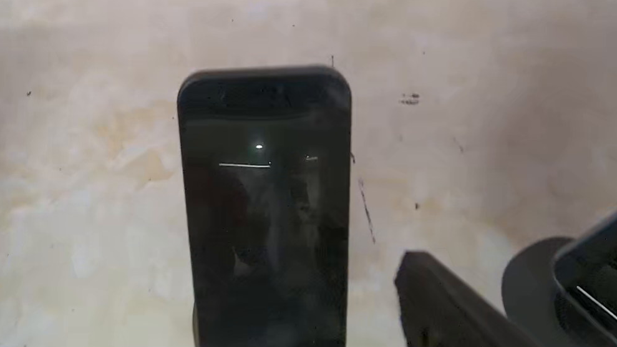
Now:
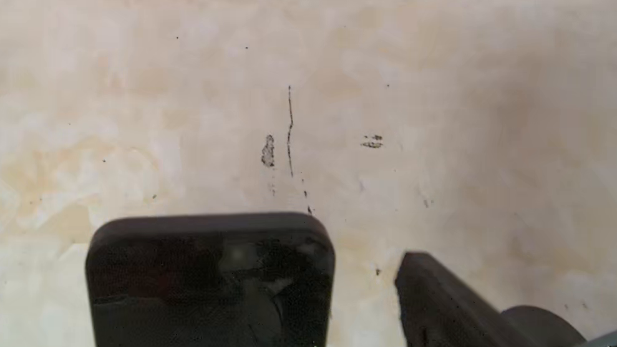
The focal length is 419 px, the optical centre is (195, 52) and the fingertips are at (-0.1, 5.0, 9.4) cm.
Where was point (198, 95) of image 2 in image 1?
[251, 65]
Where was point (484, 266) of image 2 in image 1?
[519, 203]
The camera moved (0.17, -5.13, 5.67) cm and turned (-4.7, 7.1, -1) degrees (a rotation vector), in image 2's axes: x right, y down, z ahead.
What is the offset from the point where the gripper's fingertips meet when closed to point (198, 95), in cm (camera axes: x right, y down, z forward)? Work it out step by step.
In image 1: (251, 65)
Lens distortion: small
Corrected for the turn = (251, 65) rotated by (4.7, -7.1, 1) degrees = (199, 31)
Disparity in y = 31 - 95 = -64 px
Pixels from centre = 31 - 52 = -21 px
Depth = (focal length * move down - pixels from centre * move ahead) / disparity = (419 * (-5.13) - (-21) * 5.67) / (-64) = (-2149.47 - (-119.07)) / (-64) = -2030.4 / (-64) = 31.7 cm
Right of the camera ~ 0.2 cm
Down from the camera ~ 3.0 cm
Offset = (right, down, depth) - fingertips = (0.2, 3.0, 31.7) - (-0.1, 5.0, 9.4) = (0.3, -2.0, 22.3) cm
Between the fingers? no
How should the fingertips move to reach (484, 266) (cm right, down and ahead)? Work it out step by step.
In image 1: (519, 203)
Lens distortion: small
Corrected for the turn = (519, 203) rotated by (4.7, -7.1, 1) degrees = (434, 160)
Disparity in y = 160 - 266 = -106 px
Pixels from centre = 160 - 52 = 108 px
Depth = (focal length * move down - pixels from centre * move ahead) / disparity = (419 * (-5.13) - 108 * 5.67) / (-106) = (-2149.47 - 612.36) / (-106) = -2761.83 / (-106) = 26.1 cm
Right of the camera ~ 18.0 cm
Down from the camera ~ 12.5 cm
Offset = (right, down, depth) - fingertips = (18.0, 12.5, 26.1) - (-0.1, 5.0, 9.4) = (18.1, 7.5, 16.7) cm
Between the fingers? no
